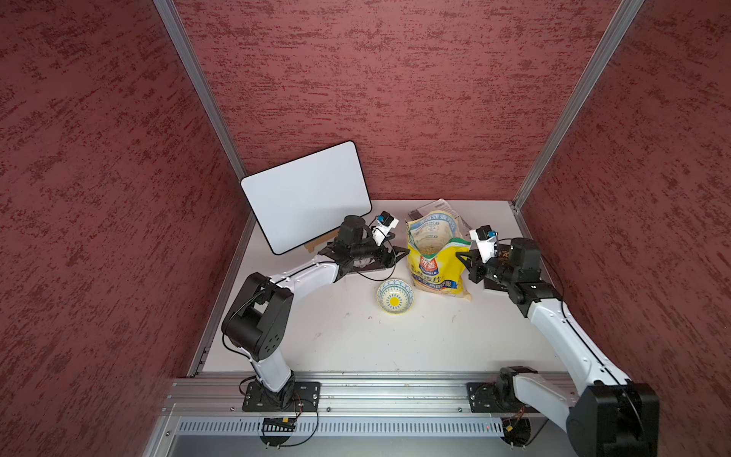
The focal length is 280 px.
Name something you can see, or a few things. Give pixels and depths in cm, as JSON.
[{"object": "aluminium front rail frame", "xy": [482, 406], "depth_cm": 73.5}]
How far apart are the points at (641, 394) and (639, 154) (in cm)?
60.3
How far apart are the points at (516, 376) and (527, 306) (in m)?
0.19
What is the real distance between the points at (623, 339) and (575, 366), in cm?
44.3
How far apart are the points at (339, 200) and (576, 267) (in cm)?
87.2
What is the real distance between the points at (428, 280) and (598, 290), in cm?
50.6
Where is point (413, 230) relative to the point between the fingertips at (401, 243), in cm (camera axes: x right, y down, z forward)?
3.5, -4.1, -0.8
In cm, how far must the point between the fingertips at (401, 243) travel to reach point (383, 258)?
10.6
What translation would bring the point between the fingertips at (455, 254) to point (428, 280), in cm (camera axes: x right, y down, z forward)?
-7.2, 8.5, 3.2
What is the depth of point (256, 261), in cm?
102.5
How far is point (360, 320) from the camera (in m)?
0.89
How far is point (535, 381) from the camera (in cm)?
60.1
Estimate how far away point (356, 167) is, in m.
1.04
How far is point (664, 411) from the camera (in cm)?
63.7
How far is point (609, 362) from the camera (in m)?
0.44
